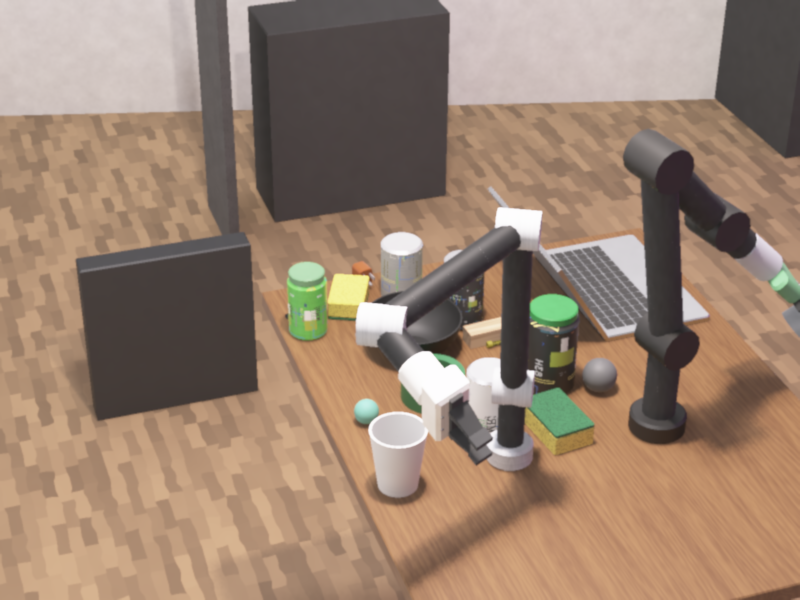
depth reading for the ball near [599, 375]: 2.58 m
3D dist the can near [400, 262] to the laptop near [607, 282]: 0.39 m
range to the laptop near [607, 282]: 2.88 m
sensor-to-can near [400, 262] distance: 2.78 m
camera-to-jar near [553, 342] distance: 2.53 m
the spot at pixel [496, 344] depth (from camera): 2.72 m
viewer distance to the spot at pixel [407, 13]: 4.74 m
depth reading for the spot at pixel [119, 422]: 4.07 m
